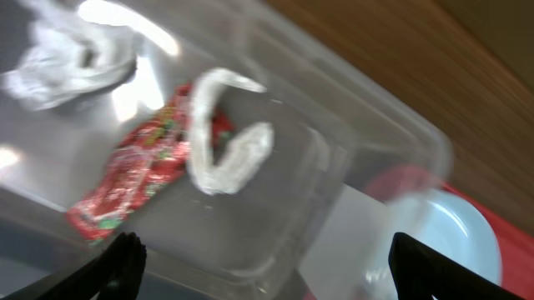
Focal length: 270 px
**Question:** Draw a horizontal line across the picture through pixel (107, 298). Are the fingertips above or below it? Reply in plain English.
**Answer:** The fingertips appear above pixel (107, 298) in the picture.

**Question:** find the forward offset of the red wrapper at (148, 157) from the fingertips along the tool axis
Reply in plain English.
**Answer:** The axial distance from the jaws to the red wrapper at (148, 157) is 10.5 centimeters.

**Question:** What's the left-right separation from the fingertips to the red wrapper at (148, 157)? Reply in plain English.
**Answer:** The sideways correction needed to align the end effector with the red wrapper at (148, 157) is 8.6 centimeters left.

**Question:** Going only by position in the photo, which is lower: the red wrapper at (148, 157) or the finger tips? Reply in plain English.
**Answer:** The finger tips are lower in the photo.

